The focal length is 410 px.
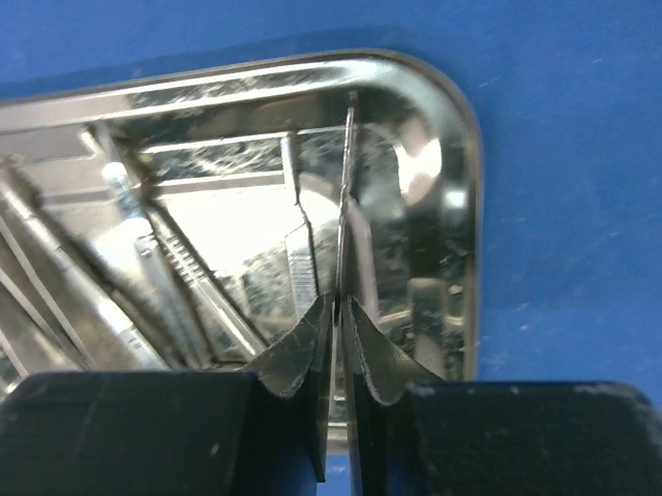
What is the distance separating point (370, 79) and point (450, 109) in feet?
0.08

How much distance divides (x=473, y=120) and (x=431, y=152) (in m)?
0.01

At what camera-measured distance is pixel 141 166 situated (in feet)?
0.47

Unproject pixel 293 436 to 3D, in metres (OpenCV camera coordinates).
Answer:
(-0.006, 0.024, 0.053)

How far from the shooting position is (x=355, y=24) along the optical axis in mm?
111

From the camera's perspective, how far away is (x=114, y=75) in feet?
0.42

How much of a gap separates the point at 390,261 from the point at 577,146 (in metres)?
0.07

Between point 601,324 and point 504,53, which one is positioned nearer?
point 504,53

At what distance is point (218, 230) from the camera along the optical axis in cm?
15.0

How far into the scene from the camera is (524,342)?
15.4 centimetres

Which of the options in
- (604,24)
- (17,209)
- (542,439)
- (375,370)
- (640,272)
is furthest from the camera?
(17,209)

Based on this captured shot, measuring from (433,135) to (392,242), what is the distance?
39mm

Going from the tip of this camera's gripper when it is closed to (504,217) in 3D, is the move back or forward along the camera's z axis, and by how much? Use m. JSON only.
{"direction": "back", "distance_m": 0.018}

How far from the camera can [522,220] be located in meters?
0.13

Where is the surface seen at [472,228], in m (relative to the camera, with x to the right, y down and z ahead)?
(0.043, -0.008, 0.132)

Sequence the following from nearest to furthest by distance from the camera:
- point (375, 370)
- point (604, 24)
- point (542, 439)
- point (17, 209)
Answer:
1. point (542, 439)
2. point (375, 370)
3. point (604, 24)
4. point (17, 209)

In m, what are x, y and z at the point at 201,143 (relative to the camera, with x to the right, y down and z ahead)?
(-0.046, -0.037, 0.135)

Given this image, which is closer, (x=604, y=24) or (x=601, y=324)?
(x=604, y=24)

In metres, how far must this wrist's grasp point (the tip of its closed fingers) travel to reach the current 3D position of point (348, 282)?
0.009

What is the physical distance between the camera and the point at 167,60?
123mm

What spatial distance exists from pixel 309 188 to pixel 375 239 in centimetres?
2.9

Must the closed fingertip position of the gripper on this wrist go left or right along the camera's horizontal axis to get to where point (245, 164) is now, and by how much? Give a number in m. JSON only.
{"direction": "left", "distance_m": 0.030}

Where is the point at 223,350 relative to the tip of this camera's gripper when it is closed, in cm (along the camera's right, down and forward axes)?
(-4.9, 2.4, 2.8)

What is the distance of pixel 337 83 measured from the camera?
11.7cm

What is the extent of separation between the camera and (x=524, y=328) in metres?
0.15

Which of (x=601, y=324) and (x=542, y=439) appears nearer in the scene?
(x=542, y=439)

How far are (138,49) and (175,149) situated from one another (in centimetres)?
3.1
